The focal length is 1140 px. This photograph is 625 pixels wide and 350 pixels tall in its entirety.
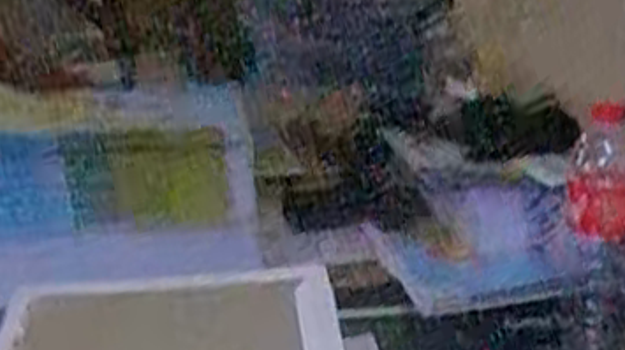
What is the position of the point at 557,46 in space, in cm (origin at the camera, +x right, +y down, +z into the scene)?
(24.1, -12.7, 111.6)

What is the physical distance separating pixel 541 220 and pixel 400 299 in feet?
0.57

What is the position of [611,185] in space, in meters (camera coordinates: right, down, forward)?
(0.258, 0.009, 0.967)

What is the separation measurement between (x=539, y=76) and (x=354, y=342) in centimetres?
32.1

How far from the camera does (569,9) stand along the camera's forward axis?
3.522ft

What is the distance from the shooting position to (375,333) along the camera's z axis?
3.527ft

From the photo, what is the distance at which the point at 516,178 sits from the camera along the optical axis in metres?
1.14

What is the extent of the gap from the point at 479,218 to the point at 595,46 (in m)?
0.21

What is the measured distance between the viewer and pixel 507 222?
114.6cm

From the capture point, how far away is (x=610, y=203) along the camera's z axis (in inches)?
38.27

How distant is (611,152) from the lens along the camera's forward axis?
3.141ft

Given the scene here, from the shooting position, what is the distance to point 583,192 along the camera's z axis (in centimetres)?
98.2

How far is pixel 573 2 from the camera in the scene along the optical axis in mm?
1076

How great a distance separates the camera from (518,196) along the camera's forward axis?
1128mm

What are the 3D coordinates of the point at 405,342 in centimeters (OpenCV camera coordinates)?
(8.9, 16.1, 109.2)
